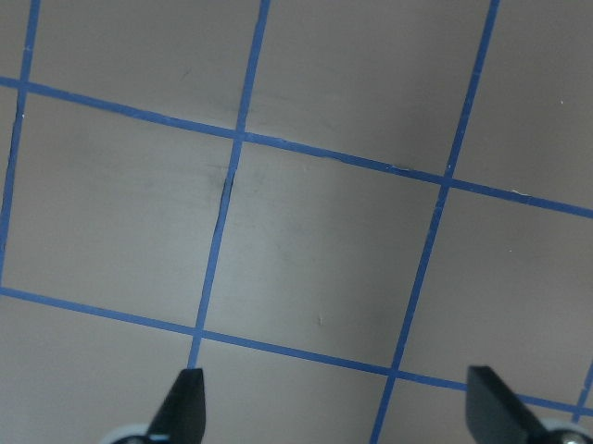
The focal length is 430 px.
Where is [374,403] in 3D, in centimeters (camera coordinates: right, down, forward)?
(9.1, 22.5, 52.6)

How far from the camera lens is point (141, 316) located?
0.51m

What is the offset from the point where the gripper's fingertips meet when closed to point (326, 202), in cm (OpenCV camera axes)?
(1.8, -8.0, 32.9)

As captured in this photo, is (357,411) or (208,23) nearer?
(208,23)

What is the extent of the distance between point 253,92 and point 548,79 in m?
0.33

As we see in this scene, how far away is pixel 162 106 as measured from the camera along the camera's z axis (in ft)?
1.55

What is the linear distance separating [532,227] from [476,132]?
12.9cm

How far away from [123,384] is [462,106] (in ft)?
1.69

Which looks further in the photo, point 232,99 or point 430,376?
point 430,376

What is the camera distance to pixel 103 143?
478 mm

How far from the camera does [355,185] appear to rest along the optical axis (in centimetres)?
48.7

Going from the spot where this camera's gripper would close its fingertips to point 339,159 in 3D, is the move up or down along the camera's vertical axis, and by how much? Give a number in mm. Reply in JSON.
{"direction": "up", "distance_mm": 128}

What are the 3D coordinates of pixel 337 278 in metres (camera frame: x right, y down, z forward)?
(0.044, 0.068, 0.503)

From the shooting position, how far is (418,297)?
0.51 meters

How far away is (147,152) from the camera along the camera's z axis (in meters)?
0.48

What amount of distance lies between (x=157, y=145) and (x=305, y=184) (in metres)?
0.17

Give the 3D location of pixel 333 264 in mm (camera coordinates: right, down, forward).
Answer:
(38, 50, 500)

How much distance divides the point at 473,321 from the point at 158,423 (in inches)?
18.63

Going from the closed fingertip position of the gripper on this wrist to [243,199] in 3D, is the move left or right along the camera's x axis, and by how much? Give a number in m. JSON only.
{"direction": "left", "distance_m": 0.077}

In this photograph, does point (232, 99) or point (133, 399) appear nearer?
point (232, 99)

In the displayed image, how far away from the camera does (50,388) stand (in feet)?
1.71

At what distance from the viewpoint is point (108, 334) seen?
51.0cm

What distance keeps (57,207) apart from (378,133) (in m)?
0.37

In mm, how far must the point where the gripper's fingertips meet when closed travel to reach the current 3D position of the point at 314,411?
406

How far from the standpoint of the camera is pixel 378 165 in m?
0.48
